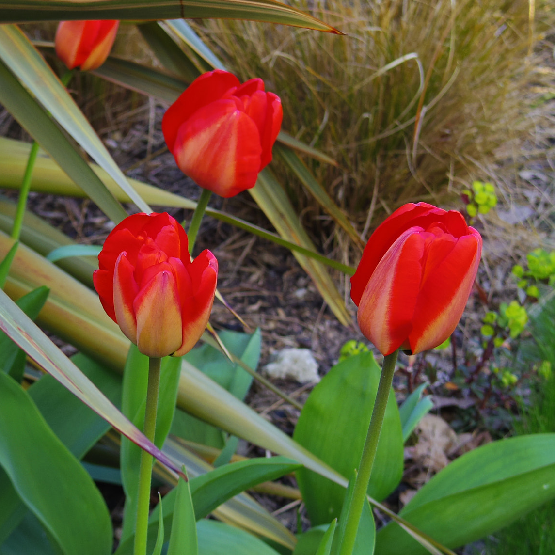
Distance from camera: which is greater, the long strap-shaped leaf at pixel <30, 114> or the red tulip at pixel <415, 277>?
long strap-shaped leaf
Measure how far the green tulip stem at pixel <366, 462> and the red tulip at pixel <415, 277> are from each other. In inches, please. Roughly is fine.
3
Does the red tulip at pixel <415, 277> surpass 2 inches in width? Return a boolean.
true
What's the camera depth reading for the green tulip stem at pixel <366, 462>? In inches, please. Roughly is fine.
15
